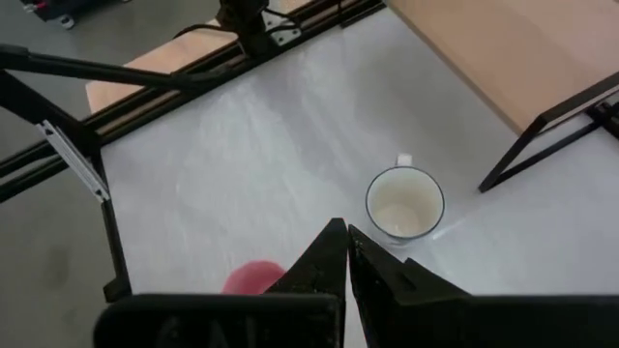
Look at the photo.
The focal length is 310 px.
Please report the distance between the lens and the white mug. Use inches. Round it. 14
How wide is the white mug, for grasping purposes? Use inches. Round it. 3
